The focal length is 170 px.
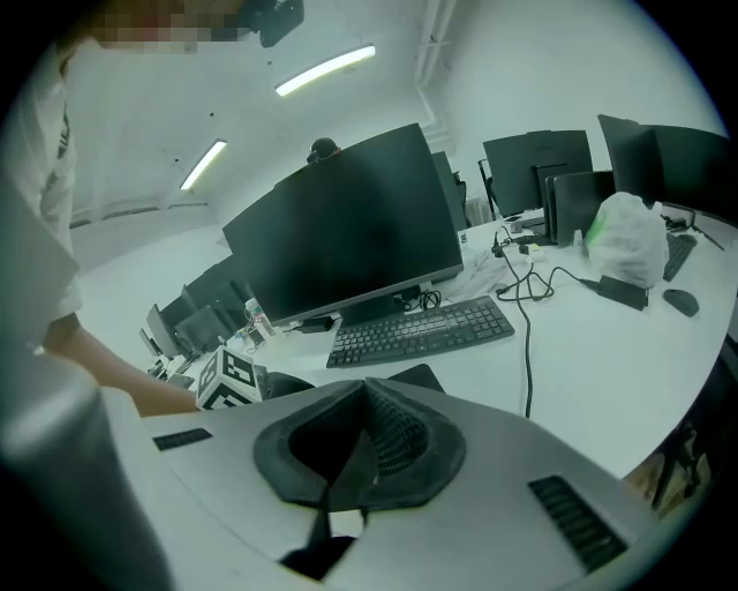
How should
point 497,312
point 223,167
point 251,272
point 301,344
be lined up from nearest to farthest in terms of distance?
point 497,312
point 251,272
point 301,344
point 223,167

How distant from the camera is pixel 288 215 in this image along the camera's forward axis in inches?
13.74

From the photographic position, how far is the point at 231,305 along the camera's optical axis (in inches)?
37.19

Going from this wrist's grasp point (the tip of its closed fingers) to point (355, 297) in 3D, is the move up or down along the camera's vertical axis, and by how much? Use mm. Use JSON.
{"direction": "up", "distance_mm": 42}

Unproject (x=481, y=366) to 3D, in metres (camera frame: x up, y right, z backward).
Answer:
(-0.132, 0.204, -0.264)

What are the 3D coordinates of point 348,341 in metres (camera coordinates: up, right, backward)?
(-0.126, -0.046, -0.439)

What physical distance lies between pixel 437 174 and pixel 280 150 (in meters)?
3.725

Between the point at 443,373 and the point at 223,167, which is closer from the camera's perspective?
the point at 443,373

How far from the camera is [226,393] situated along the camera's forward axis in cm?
15.7

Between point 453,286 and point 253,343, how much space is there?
33.99 inches

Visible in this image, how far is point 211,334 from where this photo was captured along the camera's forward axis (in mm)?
885

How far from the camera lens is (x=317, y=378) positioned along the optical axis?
1.294ft

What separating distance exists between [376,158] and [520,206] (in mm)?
714

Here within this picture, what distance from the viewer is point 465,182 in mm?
1887

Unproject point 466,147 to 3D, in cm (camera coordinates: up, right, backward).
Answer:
(234.7, 161.3, -210.2)

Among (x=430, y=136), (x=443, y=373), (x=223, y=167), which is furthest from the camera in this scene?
(x=223, y=167)

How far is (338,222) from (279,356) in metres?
0.482

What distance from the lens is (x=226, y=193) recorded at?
2949 millimetres

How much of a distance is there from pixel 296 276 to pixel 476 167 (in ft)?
10.853

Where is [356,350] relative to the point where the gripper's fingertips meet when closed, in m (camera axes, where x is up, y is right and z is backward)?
(-0.085, -0.016, -0.296)

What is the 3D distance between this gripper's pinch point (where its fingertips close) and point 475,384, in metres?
0.251

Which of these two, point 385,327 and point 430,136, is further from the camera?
point 430,136

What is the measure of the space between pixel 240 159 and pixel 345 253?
4.252 meters

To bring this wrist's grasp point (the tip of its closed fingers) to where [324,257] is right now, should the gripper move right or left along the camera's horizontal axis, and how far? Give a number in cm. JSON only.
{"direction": "left", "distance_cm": 8.7}

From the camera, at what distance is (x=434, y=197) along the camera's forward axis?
30.5cm

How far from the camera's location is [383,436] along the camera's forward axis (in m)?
0.076

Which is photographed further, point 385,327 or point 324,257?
point 385,327
